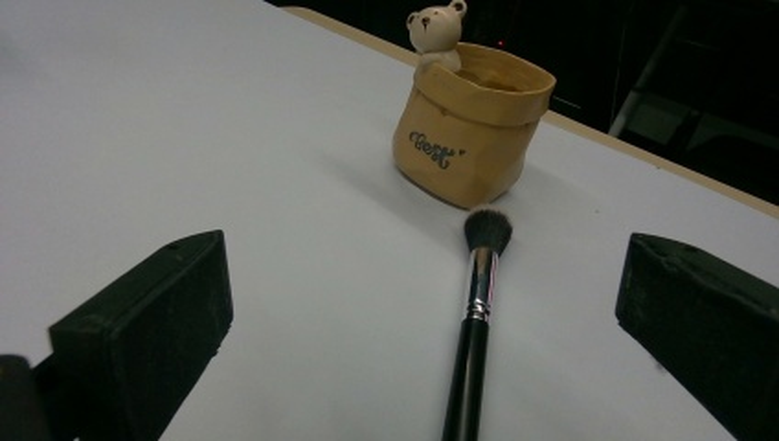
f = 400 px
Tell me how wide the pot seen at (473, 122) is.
7.4 centimeters
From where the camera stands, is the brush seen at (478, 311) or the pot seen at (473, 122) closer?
the brush
